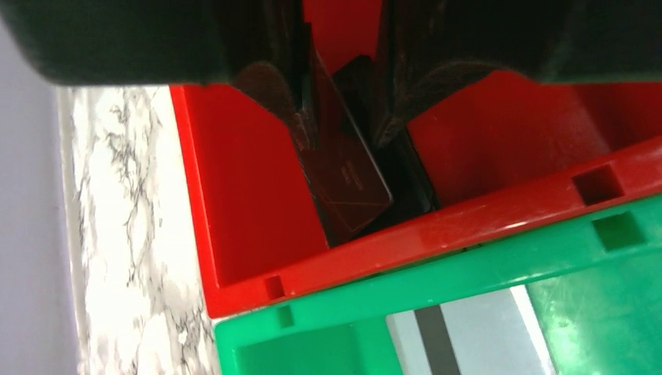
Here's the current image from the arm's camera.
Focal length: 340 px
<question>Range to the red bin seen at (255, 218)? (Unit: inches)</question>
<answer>5.7 in</answer>
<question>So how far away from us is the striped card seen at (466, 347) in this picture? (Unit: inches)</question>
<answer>5.7 in</answer>
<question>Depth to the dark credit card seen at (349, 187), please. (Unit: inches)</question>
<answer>6.7 in</answer>
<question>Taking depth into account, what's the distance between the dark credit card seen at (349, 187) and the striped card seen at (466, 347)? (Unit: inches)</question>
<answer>3.5 in</answer>
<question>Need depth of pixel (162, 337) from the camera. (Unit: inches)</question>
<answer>10.3 in</answer>
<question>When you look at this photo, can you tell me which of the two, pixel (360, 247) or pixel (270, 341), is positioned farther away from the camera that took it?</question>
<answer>pixel (270, 341)</answer>
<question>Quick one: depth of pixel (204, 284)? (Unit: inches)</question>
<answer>4.9 in</answer>
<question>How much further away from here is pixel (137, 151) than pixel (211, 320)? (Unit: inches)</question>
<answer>2.6 in</answer>
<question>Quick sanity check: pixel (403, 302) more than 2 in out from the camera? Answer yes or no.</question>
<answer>yes</answer>
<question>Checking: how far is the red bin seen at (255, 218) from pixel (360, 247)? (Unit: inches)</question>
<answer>2.5 in</answer>
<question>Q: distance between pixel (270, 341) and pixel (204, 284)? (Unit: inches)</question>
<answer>1.3 in</answer>
